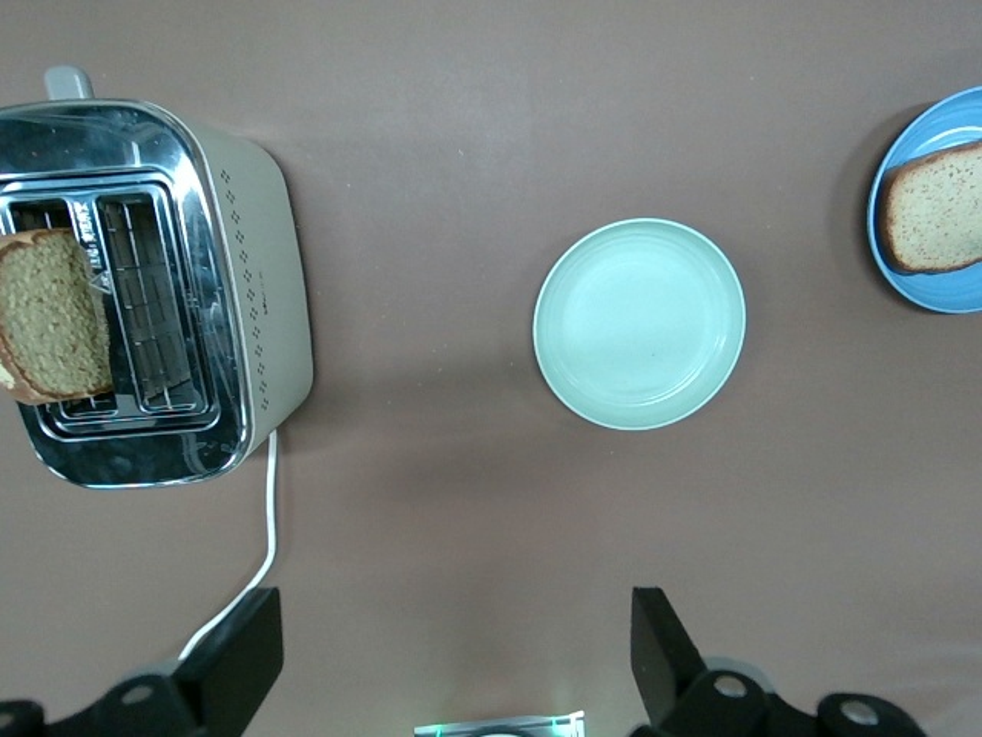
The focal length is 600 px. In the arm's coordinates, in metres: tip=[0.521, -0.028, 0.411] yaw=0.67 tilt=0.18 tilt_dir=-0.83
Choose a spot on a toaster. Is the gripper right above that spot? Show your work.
Toaster: pixel (175, 206)
Spot straight below the gripper: (478, 325)
Error right in the picture ≈ -0.181 m
Error up in the picture ≈ 0.111 m
Picture right, in the arm's axes = (cos(yaw), sin(yaw)) = (cos(0.67), sin(0.67)) = (0.784, 0.621)
Picture up, in the arm's axes = (-sin(yaw), cos(yaw)) = (-0.621, 0.784)
Move = error right × picture right + error up × picture up = -0.181 × (0.784, 0.621) + 0.111 × (-0.621, 0.784) = (-0.211, -0.025) m
Target = tip + move = (0.521, -0.028) + (-0.211, -0.025) = (0.310, -0.053) m
Length of the move = √((-0.211)² + (-0.025)²) = 0.212 m
Lined up (within 0.02 m)? 0.212 ≥ 0.02, so no
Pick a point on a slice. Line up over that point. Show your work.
Slice: pixel (52, 321)
Spot straight below the gripper: (478, 325)
Error right in the picture ≈ -0.261 m
Error up in the picture ≈ 0.045 m
Picture right, in the arm's axes = (cos(yaw), sin(yaw)) = (cos(0.67), sin(0.67)) = (0.784, 0.621)
Picture up, in the arm's axes = (-sin(yaw), cos(yaw)) = (-0.621, 0.784)
Move = error right × picture right + error up × picture up = -0.261 × (0.784, 0.621) + 0.045 × (-0.621, 0.784) = (-0.233, -0.127) m
Target = tip + move = (0.521, -0.028) + (-0.233, -0.127) = (0.288, -0.155) m
Length of the move = √((-0.233)² + (-0.127)²) = 0.265 m
Lined up already (within 0.02 m)? 0.265 ≥ 0.02, so no
